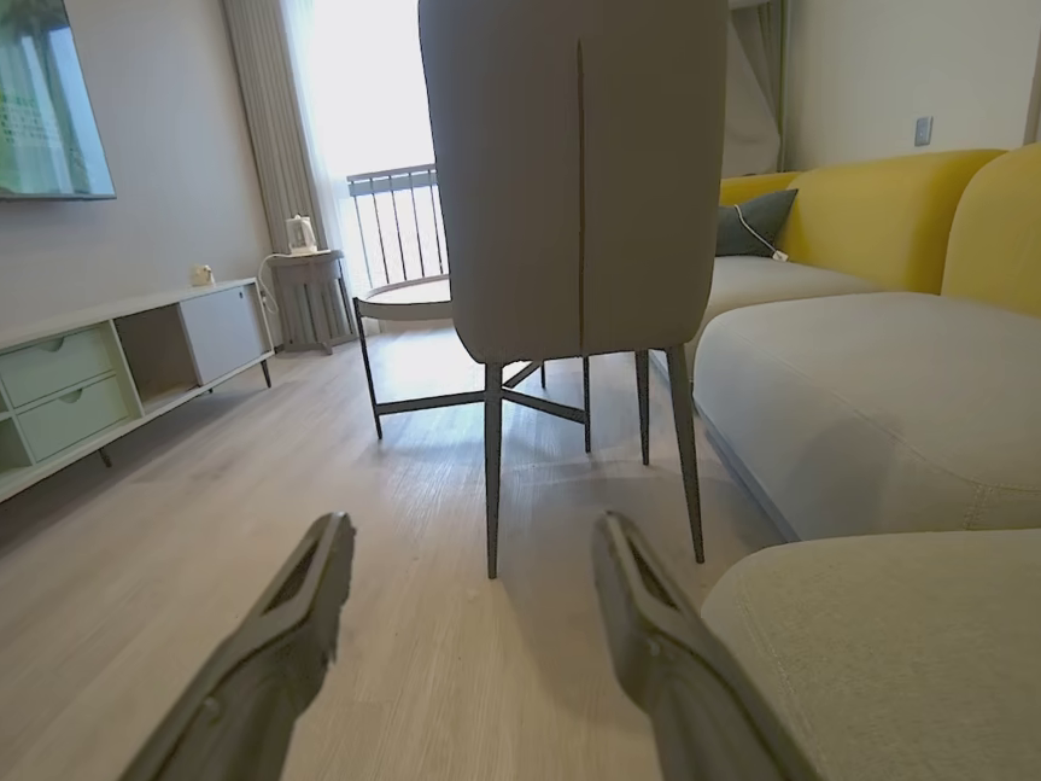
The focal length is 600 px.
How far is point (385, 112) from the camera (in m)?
3.72
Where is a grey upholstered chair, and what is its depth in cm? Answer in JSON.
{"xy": [572, 181], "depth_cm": 83.0}
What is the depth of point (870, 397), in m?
0.79
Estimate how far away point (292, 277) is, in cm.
366.7
